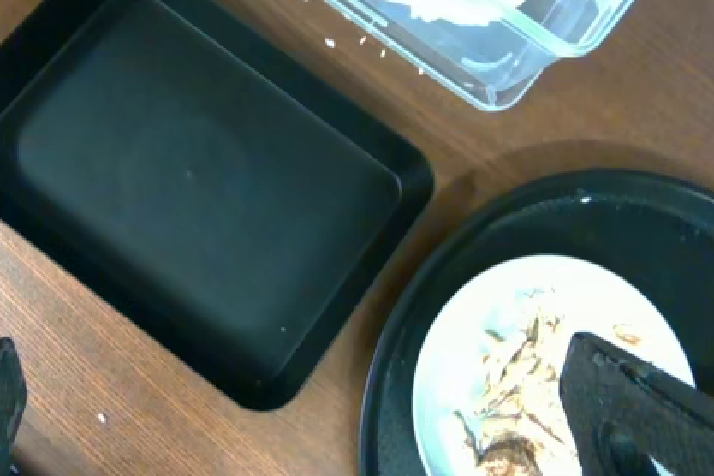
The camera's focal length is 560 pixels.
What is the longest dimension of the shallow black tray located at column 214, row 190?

0.278 metres

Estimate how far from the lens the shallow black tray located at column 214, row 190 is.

0.374 metres

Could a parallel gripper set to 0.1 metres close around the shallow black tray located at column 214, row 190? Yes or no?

no

